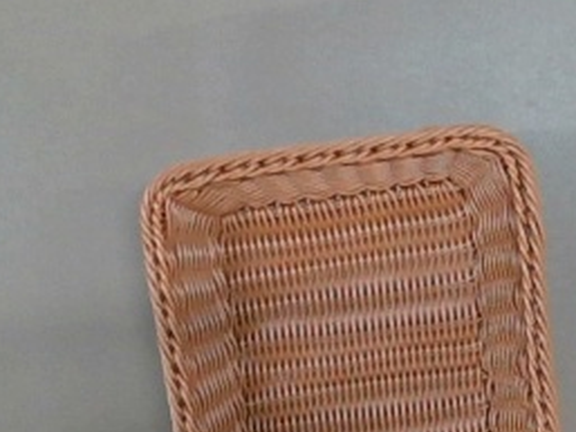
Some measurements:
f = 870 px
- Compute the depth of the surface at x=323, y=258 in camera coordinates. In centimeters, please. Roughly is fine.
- 59 centimeters.
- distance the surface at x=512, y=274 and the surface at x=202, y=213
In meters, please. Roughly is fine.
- 0.20 meters.
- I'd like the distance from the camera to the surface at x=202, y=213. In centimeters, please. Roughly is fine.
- 59 centimeters.
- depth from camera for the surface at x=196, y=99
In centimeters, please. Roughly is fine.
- 61 centimeters.
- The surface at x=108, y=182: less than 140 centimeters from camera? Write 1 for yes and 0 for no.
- 1
